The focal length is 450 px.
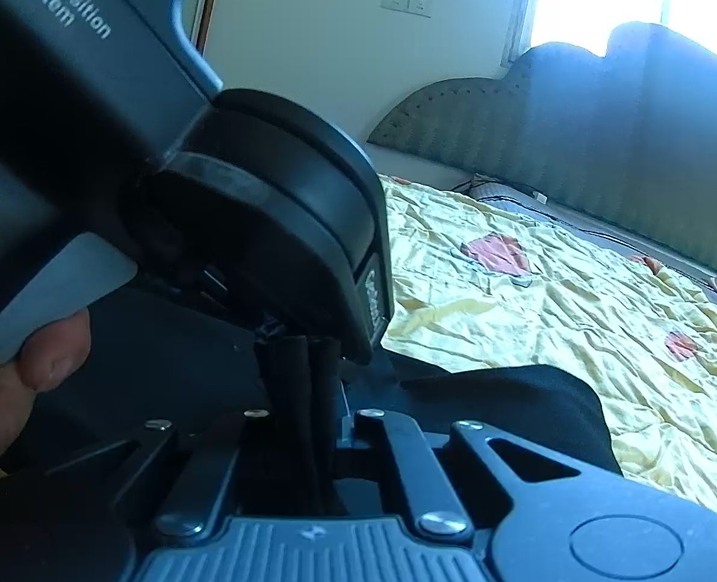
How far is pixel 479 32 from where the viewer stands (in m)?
1.34

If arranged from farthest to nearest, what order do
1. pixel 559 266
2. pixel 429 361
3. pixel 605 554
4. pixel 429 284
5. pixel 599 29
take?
1. pixel 599 29
2. pixel 559 266
3. pixel 429 284
4. pixel 429 361
5. pixel 605 554

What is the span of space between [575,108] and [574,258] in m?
0.98

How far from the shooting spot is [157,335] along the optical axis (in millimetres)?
200

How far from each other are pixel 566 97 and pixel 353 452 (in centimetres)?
156.4

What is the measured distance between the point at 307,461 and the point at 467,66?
1.58 metres

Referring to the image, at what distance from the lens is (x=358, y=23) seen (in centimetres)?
140.9

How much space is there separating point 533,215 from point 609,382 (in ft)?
2.63

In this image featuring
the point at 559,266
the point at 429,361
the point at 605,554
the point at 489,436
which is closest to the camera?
the point at 605,554

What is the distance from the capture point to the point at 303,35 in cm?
145.9

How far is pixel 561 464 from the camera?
0.236ft

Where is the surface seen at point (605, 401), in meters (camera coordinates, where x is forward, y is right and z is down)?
(0.276, 0.175, 0.077)

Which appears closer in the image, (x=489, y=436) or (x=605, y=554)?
(x=605, y=554)

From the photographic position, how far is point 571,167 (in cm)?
137.9

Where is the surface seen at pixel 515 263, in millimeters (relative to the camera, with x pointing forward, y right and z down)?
(511, 186, -32)

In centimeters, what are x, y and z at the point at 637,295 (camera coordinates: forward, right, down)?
(54.2, 39.1, 0.6)

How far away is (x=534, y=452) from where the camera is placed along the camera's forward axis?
0.08 metres

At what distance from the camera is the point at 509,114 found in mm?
1375

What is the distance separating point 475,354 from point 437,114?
1.32 metres

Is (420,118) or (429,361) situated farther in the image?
(420,118)

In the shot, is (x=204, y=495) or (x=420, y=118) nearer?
(x=204, y=495)

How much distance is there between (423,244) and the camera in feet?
1.59

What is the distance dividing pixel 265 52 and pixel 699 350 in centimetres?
163.5
